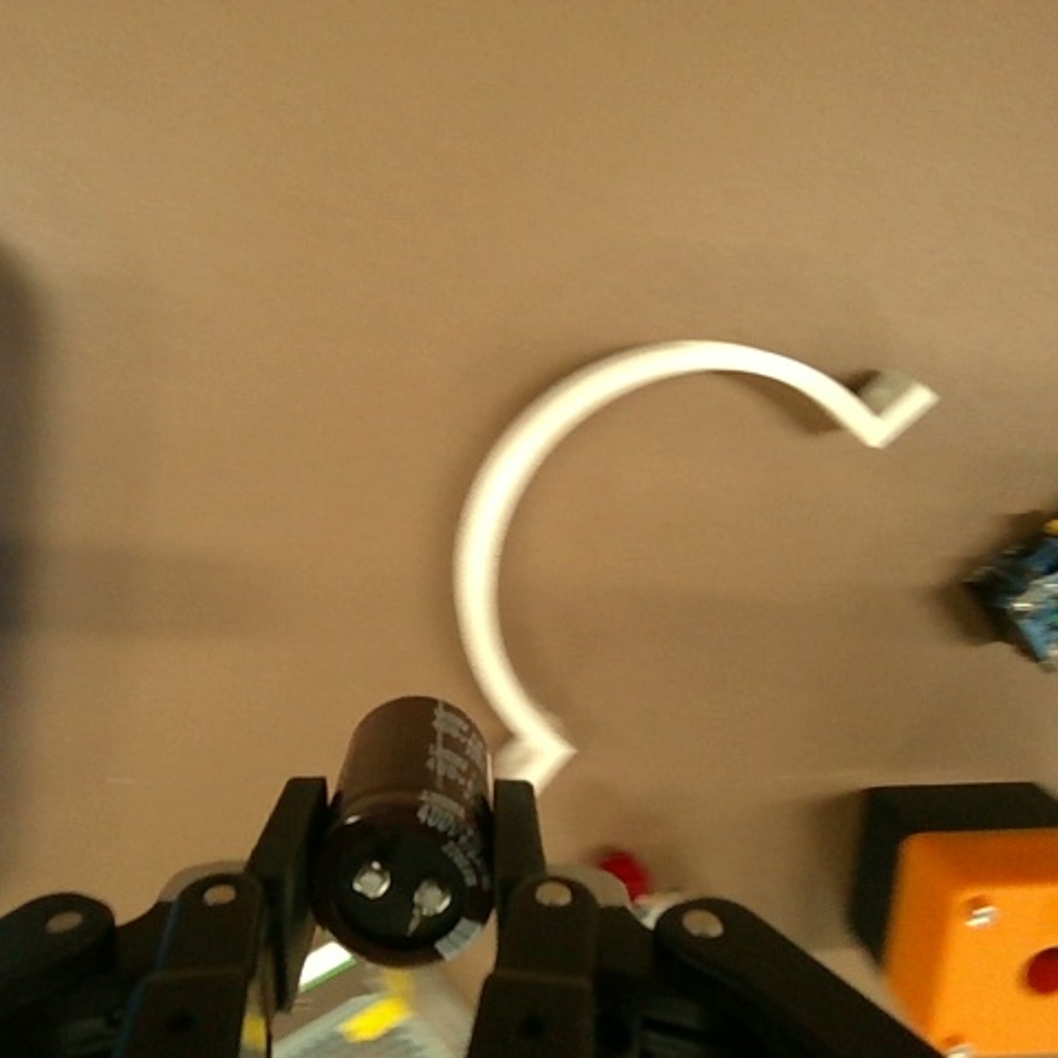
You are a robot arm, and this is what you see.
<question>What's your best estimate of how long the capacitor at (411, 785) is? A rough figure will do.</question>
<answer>About 5 cm</answer>
